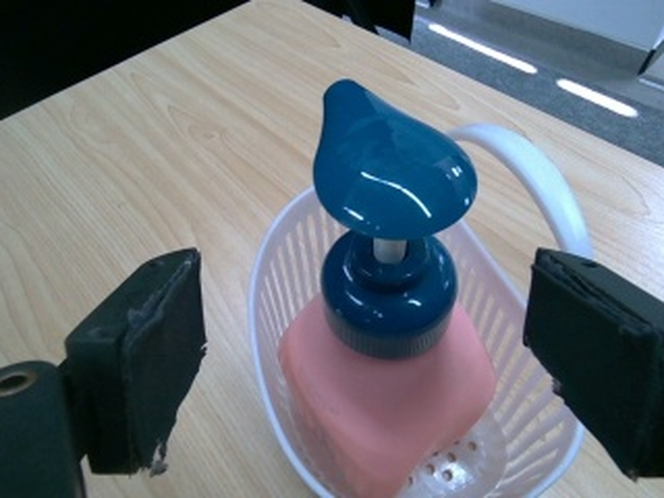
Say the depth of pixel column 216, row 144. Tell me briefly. The depth is 361mm.
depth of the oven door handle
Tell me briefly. I can't see the oven door handle here.
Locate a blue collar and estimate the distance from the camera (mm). column 389, row 295, 116mm
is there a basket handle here yes
